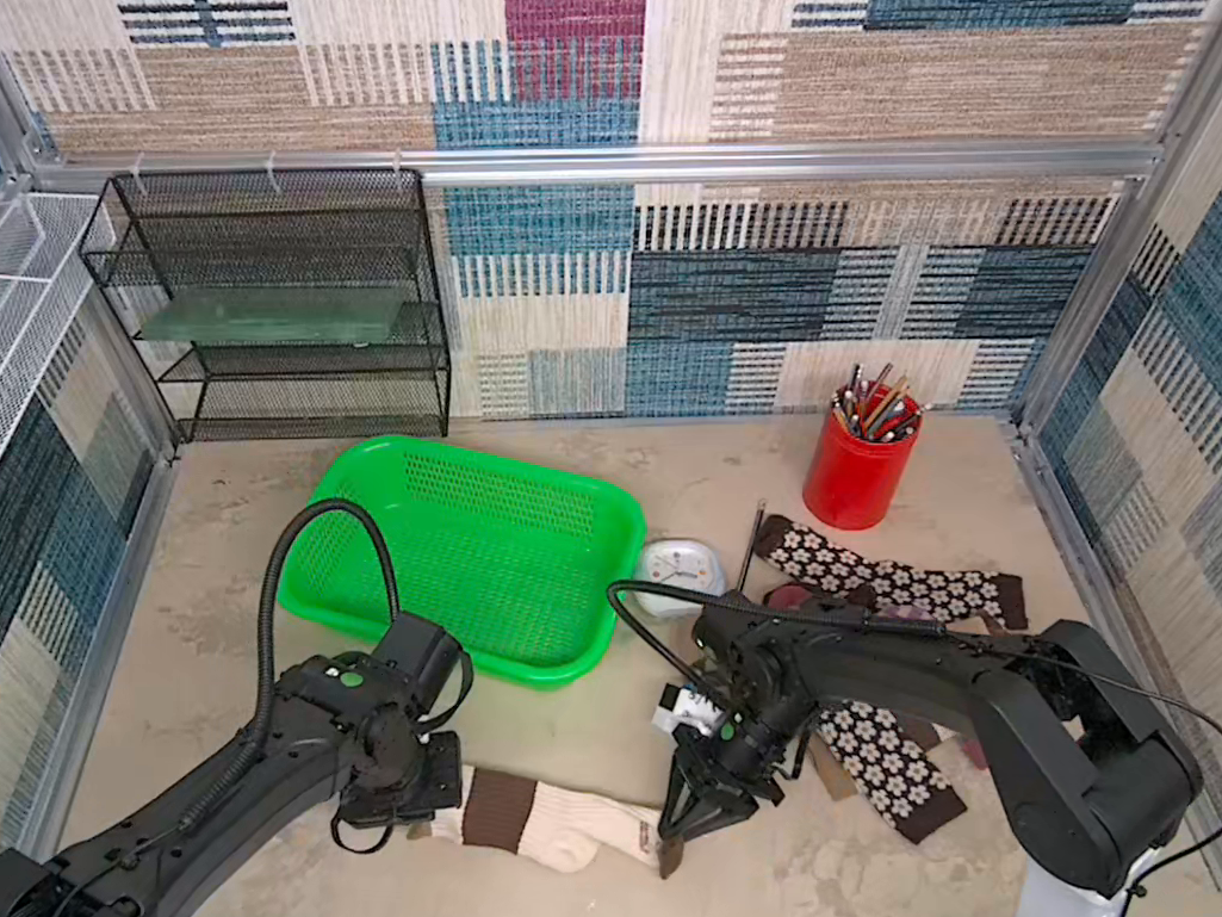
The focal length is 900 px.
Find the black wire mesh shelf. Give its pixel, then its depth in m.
(271, 317), 0.964 m
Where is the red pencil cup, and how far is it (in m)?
(861, 460), 1.043 m
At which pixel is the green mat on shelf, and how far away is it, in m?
(330, 321), 0.944 m
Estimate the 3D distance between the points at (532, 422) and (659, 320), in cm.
23.4
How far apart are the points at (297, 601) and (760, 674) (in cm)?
47.8
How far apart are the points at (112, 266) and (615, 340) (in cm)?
58.5
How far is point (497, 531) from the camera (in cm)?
109.9
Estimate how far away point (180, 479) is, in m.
1.188
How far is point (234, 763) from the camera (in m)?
0.530
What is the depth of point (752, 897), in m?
0.844
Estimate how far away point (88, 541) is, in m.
1.082
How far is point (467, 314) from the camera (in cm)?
113.3
